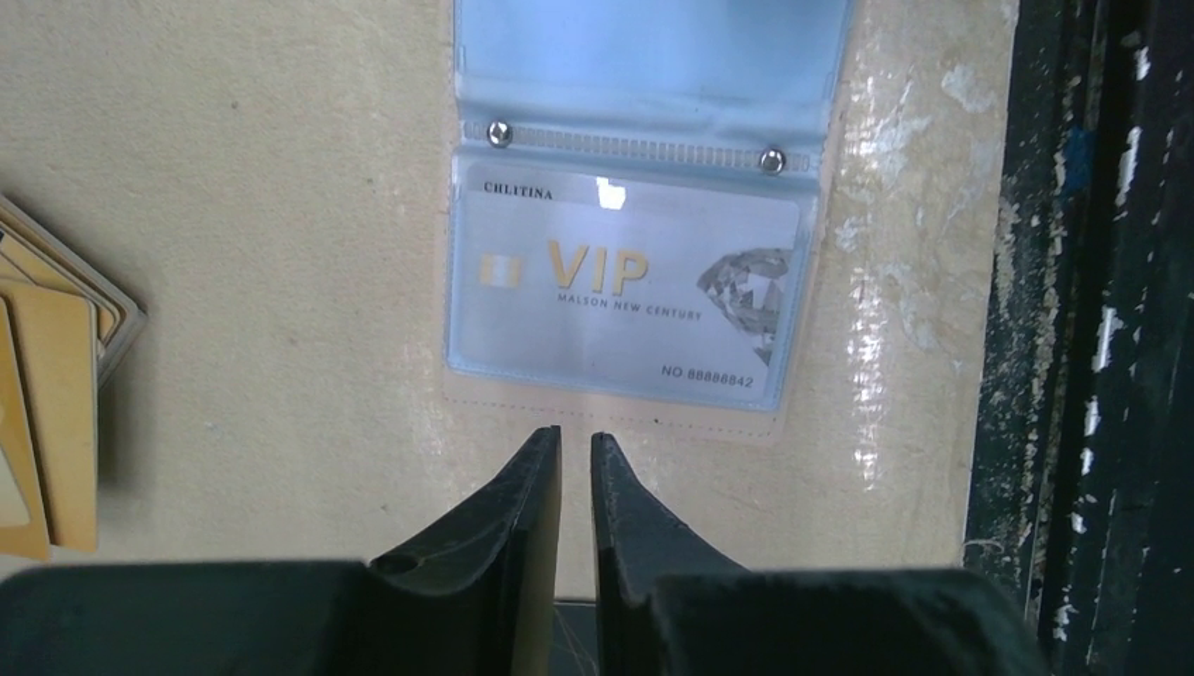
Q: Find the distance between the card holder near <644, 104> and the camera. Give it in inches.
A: That's 6.2 inches.
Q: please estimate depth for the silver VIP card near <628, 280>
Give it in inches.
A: The camera is 6.8 inches from the silver VIP card near <628, 280>.
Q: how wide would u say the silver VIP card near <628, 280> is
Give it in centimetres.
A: Around 6.1 centimetres, I'd say.
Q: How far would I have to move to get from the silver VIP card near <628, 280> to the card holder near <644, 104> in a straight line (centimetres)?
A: ~4.7 centimetres
